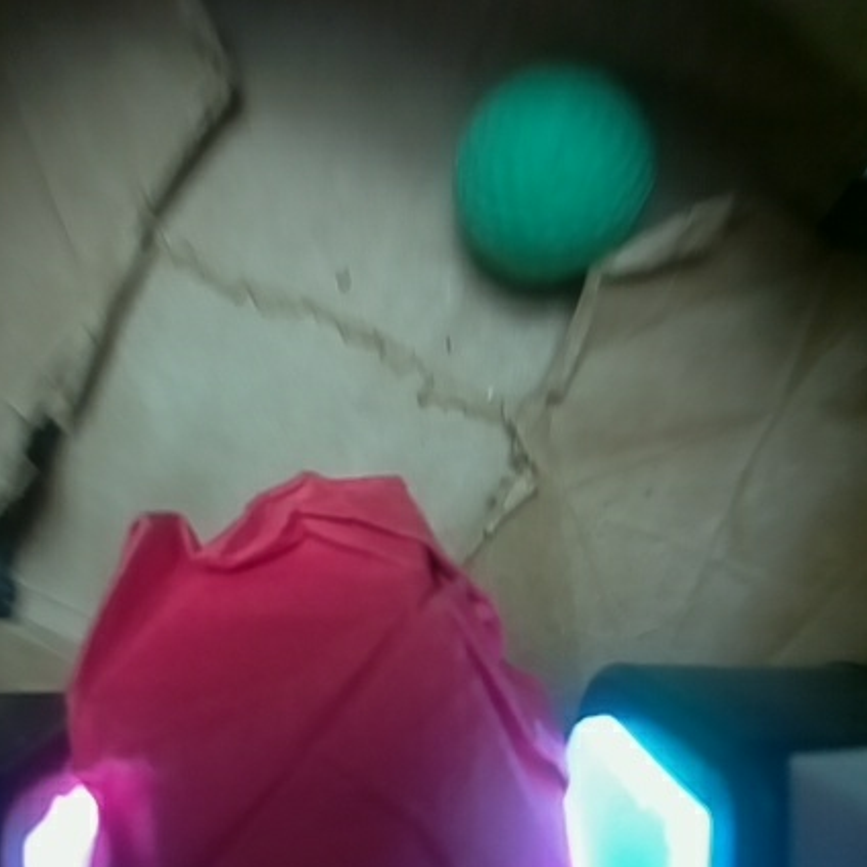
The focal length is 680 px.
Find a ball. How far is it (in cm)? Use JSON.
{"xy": [555, 172], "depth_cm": 12.2}
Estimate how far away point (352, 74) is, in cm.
15.7
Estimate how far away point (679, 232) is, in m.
0.13
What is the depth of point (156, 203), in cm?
16.2
